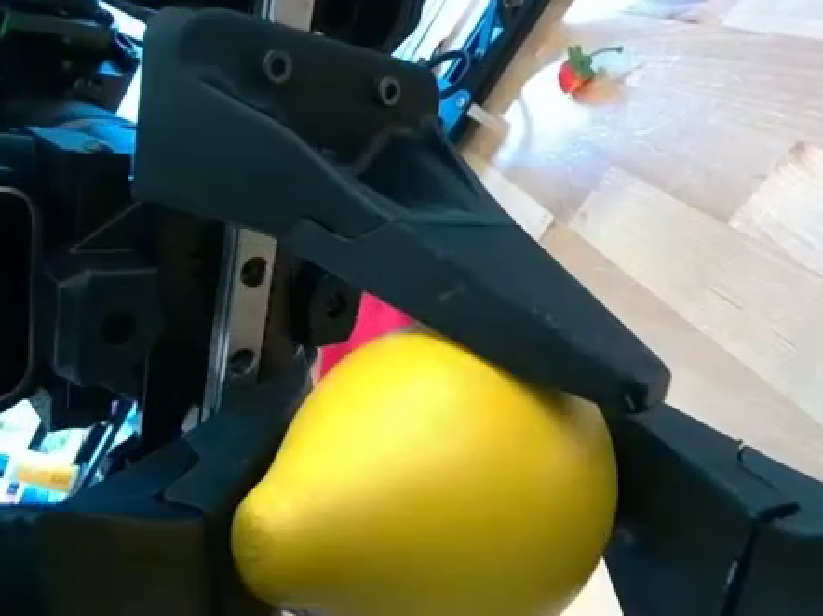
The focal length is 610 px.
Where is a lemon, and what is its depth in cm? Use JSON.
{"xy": [429, 477], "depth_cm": 6.8}
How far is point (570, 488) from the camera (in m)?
0.073
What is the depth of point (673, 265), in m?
0.311
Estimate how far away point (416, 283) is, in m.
0.081
